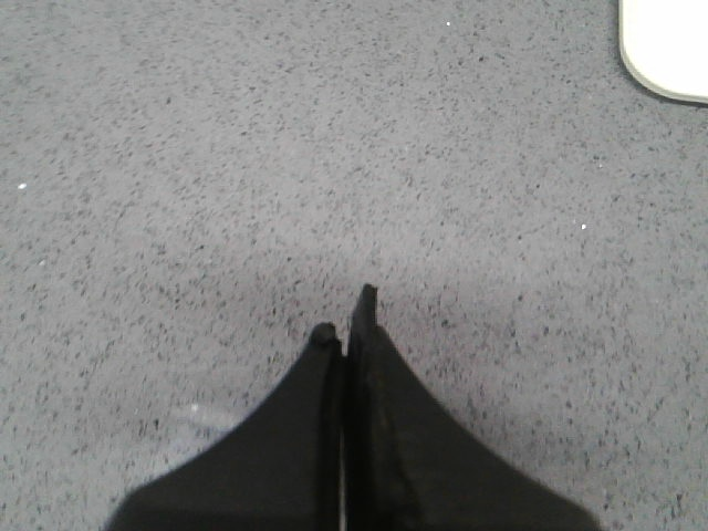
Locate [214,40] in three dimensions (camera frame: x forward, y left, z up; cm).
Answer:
(33.2, 8.6, 12.2)

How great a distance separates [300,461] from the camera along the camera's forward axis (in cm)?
6.7

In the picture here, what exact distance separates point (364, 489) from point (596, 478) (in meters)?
0.206

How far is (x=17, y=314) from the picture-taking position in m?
0.275

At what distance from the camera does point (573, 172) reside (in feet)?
0.979

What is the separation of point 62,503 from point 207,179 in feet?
0.553

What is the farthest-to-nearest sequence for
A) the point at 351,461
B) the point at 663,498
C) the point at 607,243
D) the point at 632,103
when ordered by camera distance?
the point at 632,103 → the point at 607,243 → the point at 663,498 → the point at 351,461

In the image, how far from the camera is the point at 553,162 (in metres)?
0.301

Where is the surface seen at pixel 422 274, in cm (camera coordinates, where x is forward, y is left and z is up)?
(28.0, -3.5, -1.8)

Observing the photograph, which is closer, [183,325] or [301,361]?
[301,361]

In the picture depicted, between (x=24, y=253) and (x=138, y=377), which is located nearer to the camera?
(x=138, y=377)

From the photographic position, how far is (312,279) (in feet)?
0.918

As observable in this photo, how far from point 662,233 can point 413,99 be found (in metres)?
0.152

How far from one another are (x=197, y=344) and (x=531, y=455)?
0.166 meters

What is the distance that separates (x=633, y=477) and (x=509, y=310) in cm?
9.0

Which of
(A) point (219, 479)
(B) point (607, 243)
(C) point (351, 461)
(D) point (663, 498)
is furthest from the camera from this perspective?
(B) point (607, 243)

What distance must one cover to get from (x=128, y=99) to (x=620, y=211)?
0.926 ft

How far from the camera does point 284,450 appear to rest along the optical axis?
0.071 m

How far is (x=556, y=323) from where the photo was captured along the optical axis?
0.886ft

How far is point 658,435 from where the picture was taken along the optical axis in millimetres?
252

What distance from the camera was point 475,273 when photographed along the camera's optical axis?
280 millimetres

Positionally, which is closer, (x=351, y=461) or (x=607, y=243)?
(x=351, y=461)

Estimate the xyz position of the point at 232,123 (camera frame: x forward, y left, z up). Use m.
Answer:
(0.312, 0.070, 0.068)
